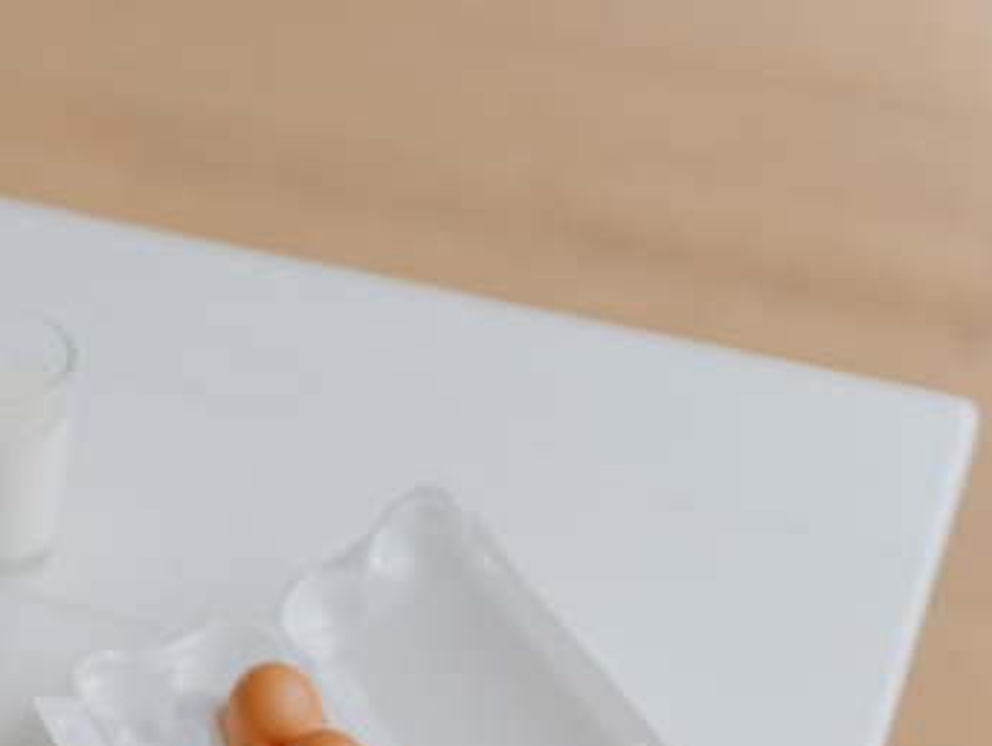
The depth at the white egg carton is 5.1 ft.
